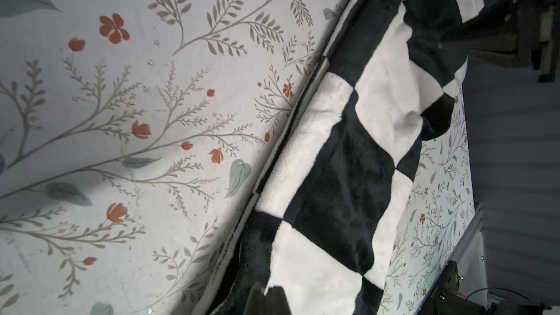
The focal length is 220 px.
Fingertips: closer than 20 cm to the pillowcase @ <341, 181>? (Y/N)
Y
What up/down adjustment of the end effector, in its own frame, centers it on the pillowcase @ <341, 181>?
2.5 cm down
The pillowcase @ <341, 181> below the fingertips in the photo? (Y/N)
N
